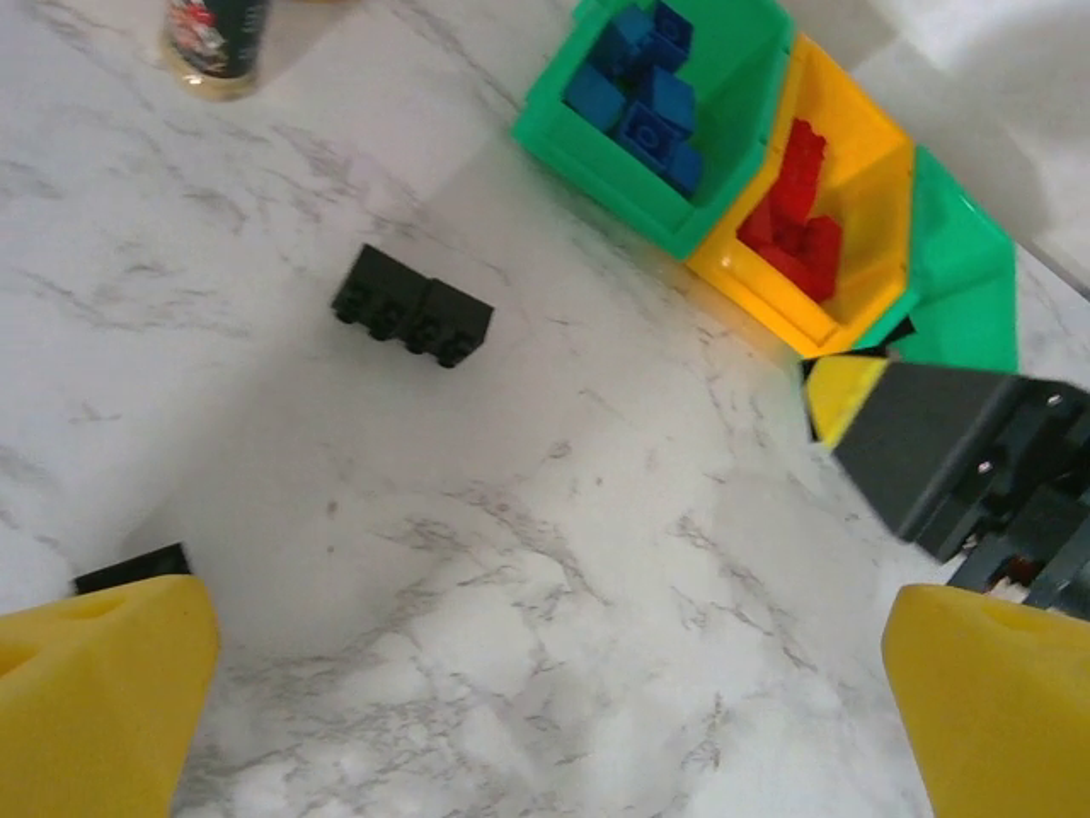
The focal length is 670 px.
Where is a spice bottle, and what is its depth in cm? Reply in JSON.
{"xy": [210, 34], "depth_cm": 26.2}
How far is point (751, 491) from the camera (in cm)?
39.7
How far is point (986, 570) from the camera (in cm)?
18.9
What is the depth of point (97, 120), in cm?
26.8
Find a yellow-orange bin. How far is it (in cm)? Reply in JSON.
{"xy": [864, 188], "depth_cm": 47.1}
